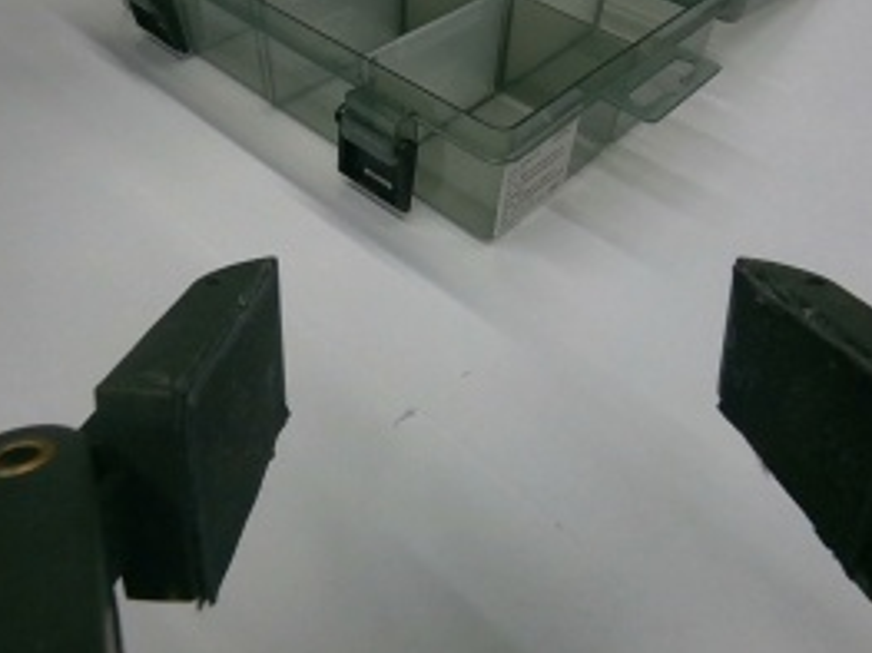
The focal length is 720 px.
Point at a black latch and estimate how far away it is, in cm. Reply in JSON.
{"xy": [373, 154], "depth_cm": 20.2}
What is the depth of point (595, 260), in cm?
20.6
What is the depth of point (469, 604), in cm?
13.9
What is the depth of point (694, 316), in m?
0.193
